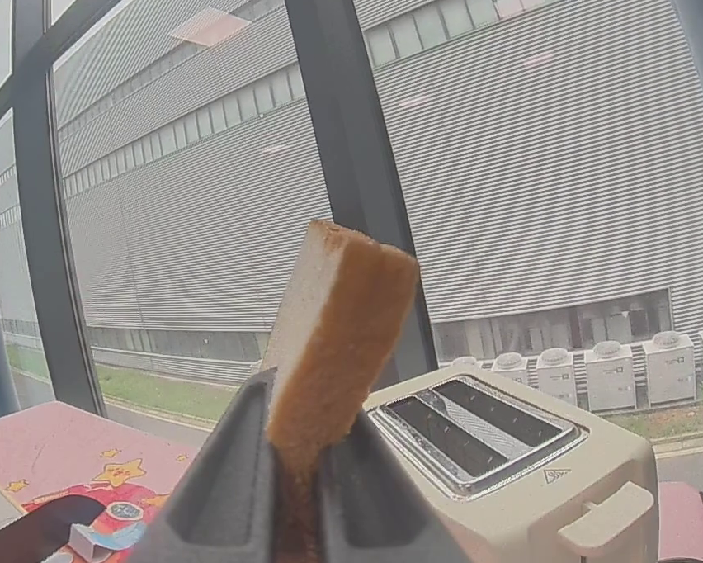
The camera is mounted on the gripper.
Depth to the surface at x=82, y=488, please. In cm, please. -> 53.0 centimetres
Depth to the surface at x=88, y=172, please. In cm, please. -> 134.9 centimetres
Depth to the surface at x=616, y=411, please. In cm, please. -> 70.5 centimetres
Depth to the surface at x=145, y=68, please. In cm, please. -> 108.2 centimetres
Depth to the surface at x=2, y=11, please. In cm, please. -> 149.3 centimetres
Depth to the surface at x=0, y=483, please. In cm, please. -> 52.1 centimetres
